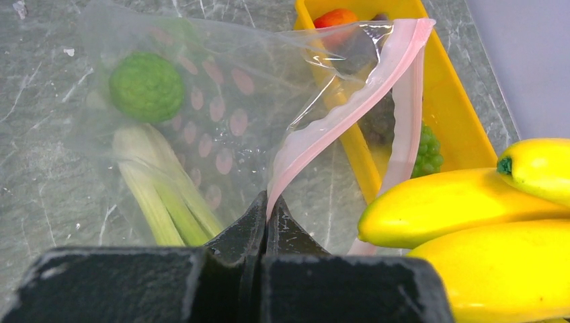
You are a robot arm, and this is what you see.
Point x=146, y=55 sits 39.5 centimetres from the camera.
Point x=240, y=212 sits 38.8 centimetres from the camera.
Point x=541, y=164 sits 10.4 centimetres from the camera.
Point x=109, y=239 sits 33.3 centimetres from the camera.
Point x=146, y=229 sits 34.8 centimetres from the camera.
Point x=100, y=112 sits 36.2 centimetres from the camera.
